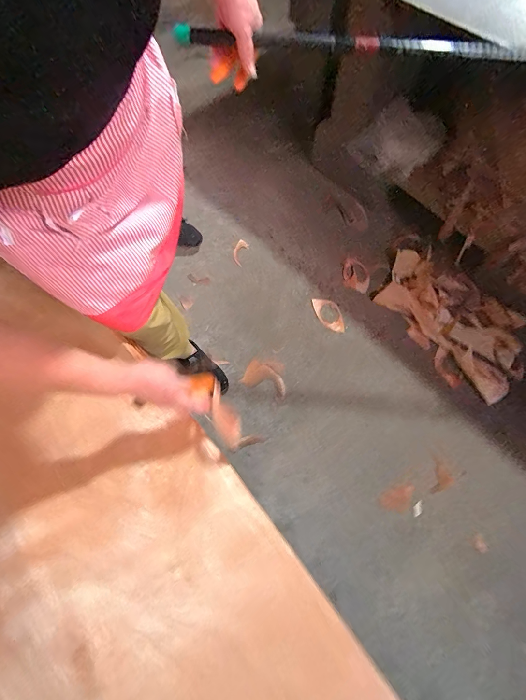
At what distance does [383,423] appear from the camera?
1.07 m

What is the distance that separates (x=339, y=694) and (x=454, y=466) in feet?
2.36

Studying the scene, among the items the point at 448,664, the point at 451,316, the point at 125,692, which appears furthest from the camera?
the point at 451,316

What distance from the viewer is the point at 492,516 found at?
38.26 inches

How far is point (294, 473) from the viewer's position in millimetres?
1024

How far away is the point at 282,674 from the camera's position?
1.741 feet

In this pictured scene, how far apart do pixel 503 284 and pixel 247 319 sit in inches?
33.98

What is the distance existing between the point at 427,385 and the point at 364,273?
47.8cm

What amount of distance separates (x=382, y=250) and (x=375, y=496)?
0.89 metres

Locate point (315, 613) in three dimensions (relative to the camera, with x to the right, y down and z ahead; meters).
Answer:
(0.088, 0.440, 0.558)

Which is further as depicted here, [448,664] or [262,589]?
[448,664]

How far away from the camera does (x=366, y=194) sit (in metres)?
1.32

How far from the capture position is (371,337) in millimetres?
1183

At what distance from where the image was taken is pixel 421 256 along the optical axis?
48.72 inches

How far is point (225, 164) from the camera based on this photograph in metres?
1.44

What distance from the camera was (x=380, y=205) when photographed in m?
1.30

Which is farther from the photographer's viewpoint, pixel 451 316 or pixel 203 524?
pixel 451 316

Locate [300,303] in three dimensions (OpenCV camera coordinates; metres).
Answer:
(0.137, -0.169, 1.222)

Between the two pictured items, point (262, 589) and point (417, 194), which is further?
point (417, 194)

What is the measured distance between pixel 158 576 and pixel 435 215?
130.5 centimetres

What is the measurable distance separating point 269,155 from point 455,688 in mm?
1804

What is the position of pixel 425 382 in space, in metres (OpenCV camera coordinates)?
(0.538, 0.107, 1.108)

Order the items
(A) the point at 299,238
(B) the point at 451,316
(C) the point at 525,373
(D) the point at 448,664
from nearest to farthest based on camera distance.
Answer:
(D) the point at 448,664 < (C) the point at 525,373 < (B) the point at 451,316 < (A) the point at 299,238
